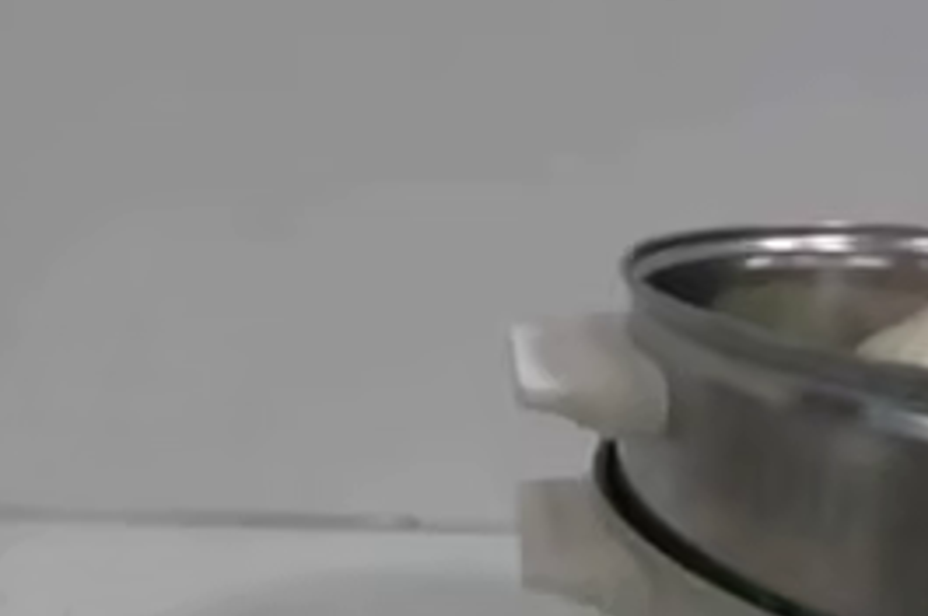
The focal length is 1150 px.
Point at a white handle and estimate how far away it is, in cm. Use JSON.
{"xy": [586, 376], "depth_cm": 34.8}
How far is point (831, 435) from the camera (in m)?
0.284
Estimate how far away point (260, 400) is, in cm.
70.1
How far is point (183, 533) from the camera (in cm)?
70.7
